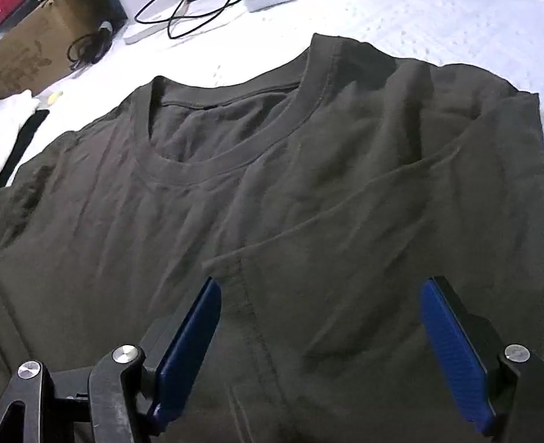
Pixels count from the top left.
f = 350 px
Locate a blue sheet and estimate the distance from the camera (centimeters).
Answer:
Not found.
